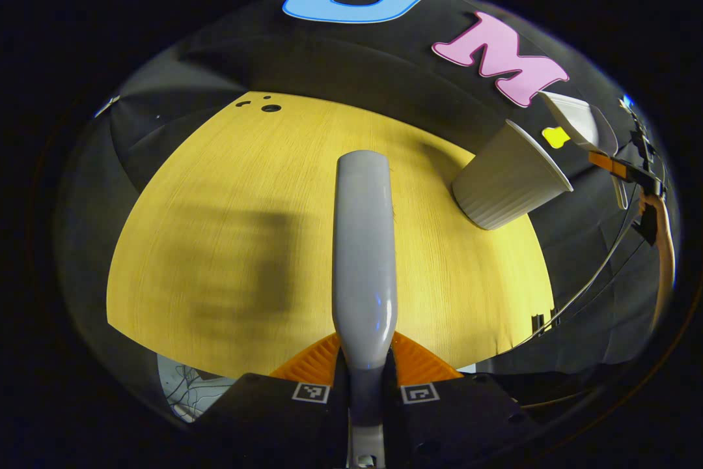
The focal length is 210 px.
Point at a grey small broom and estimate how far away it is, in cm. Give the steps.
Location: (363, 260)
Edge pixels: (332, 309), (396, 309)
Size in pixels = 396 - 332 = 64 px
Actual size: about 3.4 cm
Depth = focal length * actual size / size in pixels = 210 * 3.4 / 64 = 11.2 cm
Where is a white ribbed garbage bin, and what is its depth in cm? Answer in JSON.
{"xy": [508, 179], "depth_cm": 32.6}
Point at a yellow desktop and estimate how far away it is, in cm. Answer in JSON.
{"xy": [211, 215], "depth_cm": 24.8}
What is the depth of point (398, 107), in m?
0.505
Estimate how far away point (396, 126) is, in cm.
54.5
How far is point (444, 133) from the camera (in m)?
0.589
